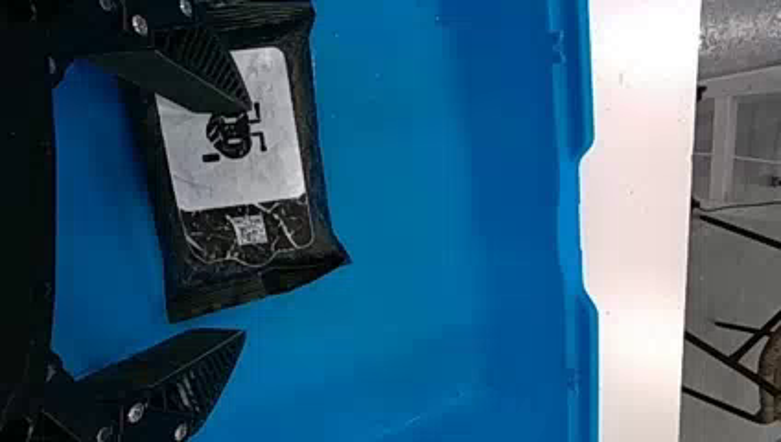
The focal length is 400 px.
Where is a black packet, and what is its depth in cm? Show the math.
Location: (251, 244)
Edges: (147, 172), (317, 139)
Size in pixels = sqrt((317 - 147)^2 + (172 - 139)^2) = 173 px
Physical size ≈ 7.5 cm
Distance = focal length * physical size / size in pixels = 400 * 7.5 / 173 = 17.3 cm
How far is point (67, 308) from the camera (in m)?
0.179
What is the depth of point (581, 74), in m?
0.180
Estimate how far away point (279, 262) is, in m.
0.189
